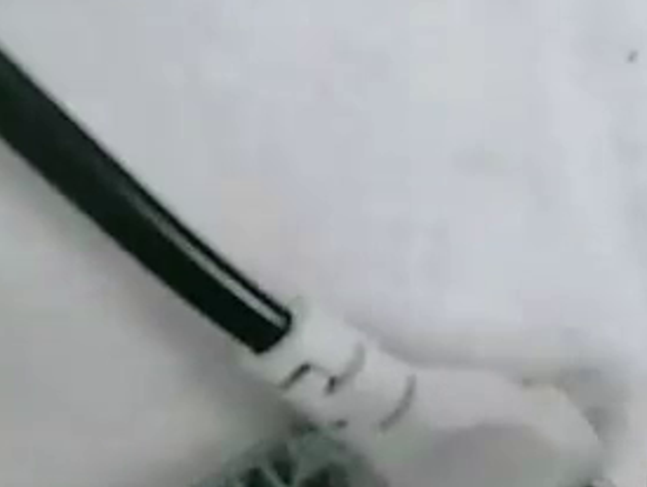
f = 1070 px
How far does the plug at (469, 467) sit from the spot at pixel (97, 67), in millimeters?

64 mm

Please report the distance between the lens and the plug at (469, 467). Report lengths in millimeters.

129 mm

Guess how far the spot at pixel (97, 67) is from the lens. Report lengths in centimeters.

10.4 cm

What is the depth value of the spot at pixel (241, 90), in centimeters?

10.9 cm

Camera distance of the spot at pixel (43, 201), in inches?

4.4 in

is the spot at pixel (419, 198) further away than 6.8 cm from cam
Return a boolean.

true

